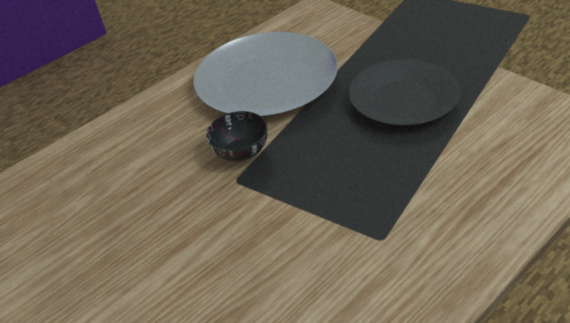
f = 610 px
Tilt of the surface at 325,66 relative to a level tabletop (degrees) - 26 deg
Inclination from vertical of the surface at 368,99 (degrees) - 67 deg
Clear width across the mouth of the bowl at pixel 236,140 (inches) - 4 in
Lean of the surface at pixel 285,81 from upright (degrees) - 90 deg
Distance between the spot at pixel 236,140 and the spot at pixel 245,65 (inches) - 9 in
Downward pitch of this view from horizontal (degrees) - 42 deg
